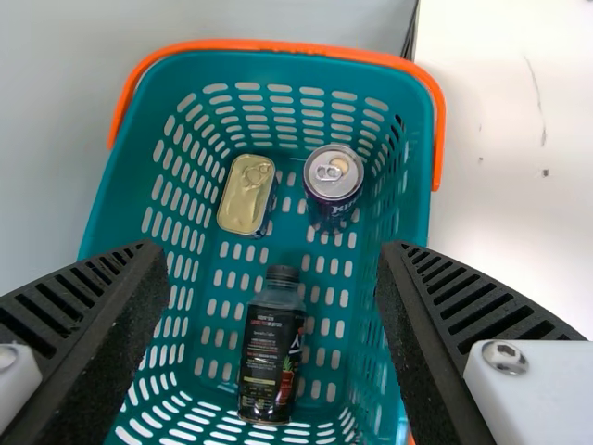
Could you check if the dark coffee bottle at column 272, row 357 is closer to the camera than 20 cm?
Answer: no
Depth comparison between pixel column 233, row 377 and pixel column 25, row 363: which is farther?
Answer: pixel column 233, row 377
Need depth of pixel column 245, row 79 from the camera.
Answer: 37.3 cm
From this vantage point, how far off is pixel column 372, row 216?
Answer: 43.2 cm
Which is closer to where the photo was taken from, pixel column 550, row 343 or pixel column 310, row 298?
Answer: pixel column 550, row 343
please estimate depth for pixel column 462, row 239
Answer: 32.0 cm
How far apart are the dark coffee bottle at column 272, row 357 and pixel column 245, row 79 in real space, point to point?
Answer: 28.9 cm
